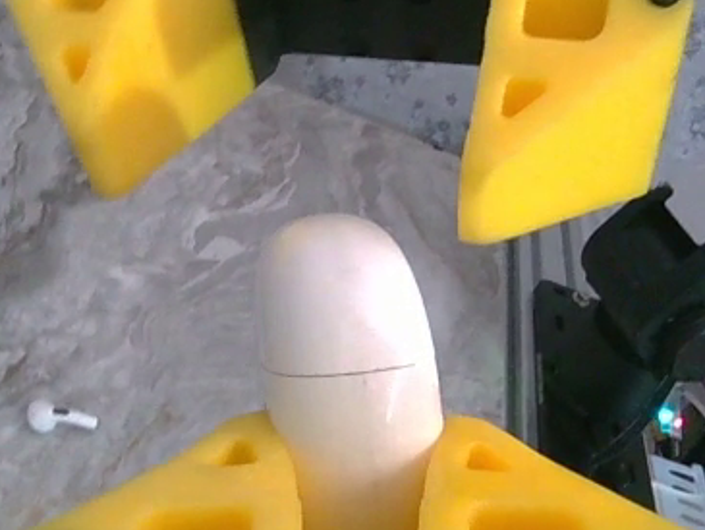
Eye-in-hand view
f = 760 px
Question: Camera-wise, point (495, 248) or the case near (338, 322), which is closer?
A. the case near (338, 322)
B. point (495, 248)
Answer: A. the case near (338, 322)

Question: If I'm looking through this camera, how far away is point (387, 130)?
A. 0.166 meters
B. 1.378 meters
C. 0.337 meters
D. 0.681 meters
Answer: D. 0.681 meters

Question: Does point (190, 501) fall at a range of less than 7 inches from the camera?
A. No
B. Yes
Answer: B. Yes

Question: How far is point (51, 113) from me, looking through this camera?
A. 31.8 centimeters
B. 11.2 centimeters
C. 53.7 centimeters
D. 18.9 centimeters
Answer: C. 53.7 centimeters

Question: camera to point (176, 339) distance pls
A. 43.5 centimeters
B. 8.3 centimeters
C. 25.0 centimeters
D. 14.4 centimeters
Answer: A. 43.5 centimeters

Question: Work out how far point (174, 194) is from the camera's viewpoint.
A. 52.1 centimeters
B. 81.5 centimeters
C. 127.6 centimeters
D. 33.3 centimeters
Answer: A. 52.1 centimeters

